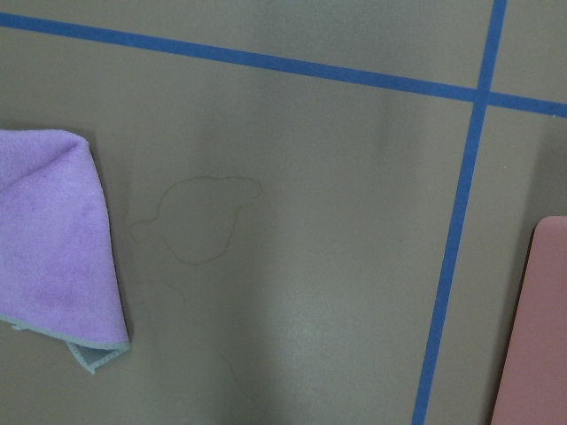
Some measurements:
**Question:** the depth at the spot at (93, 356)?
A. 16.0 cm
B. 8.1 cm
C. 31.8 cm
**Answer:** C.

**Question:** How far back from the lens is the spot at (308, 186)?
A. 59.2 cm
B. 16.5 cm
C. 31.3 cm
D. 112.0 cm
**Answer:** C.

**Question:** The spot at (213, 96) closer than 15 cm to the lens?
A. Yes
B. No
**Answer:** B.

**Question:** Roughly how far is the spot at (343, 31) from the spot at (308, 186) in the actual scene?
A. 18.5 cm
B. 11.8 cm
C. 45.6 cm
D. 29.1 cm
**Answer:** B.

